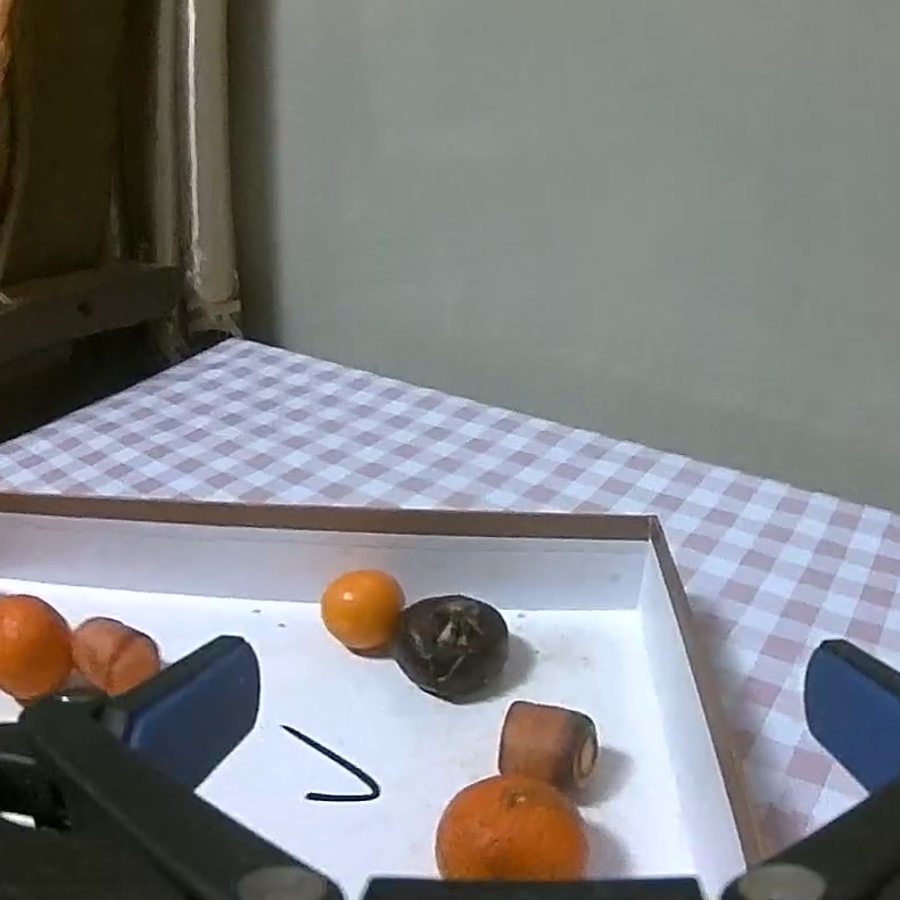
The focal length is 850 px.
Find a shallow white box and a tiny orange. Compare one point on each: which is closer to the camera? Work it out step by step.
Shallow white box: pixel (589, 600), depth ≈ 34.0 cm
Tiny orange: pixel (362, 605), depth ≈ 30.5 cm
Depths: 30.5 < 34.0
Closer: tiny orange
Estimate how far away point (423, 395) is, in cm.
55.7
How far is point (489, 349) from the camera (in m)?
0.589
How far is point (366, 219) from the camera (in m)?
0.611
